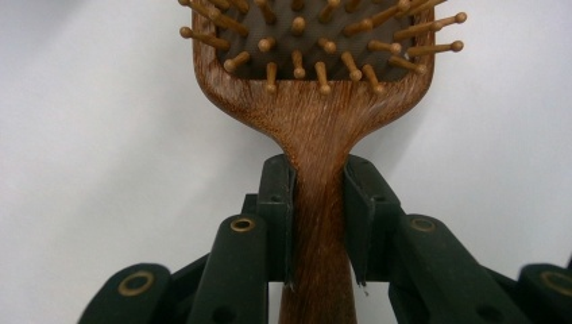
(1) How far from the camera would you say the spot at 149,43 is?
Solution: roughly 0.164 metres
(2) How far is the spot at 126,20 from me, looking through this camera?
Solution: roughly 0.169 metres
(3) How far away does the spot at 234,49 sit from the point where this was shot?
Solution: roughly 0.090 metres
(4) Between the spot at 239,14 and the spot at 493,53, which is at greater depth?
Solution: the spot at 493,53
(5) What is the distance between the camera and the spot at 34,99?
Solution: roughly 0.160 metres
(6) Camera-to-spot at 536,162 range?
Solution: roughly 0.131 metres
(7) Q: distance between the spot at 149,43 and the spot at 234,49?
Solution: roughly 0.101 metres
